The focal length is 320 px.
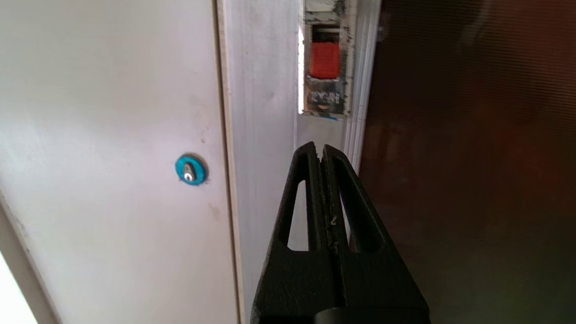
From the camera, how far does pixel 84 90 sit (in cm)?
49.1

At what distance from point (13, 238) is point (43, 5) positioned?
54.3 cm

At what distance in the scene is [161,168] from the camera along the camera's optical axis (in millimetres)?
510

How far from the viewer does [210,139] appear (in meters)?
0.459

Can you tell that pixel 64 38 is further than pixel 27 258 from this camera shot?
No

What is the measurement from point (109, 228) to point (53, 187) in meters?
0.128

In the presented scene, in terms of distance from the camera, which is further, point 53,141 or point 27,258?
point 27,258

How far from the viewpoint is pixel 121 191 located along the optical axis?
55.8 cm

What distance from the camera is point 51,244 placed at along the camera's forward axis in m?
0.690

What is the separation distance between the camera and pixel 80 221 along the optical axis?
62.8 cm

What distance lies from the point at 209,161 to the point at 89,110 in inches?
8.22

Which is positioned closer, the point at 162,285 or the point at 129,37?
the point at 129,37

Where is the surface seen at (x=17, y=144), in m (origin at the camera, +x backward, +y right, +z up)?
(-0.587, -0.486, 0.032)

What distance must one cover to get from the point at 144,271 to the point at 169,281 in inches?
2.20

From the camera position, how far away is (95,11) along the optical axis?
1.409 feet

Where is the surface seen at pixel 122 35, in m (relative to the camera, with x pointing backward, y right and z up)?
(-0.432, -0.219, 0.167)

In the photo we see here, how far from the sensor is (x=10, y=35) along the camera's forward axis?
489 millimetres
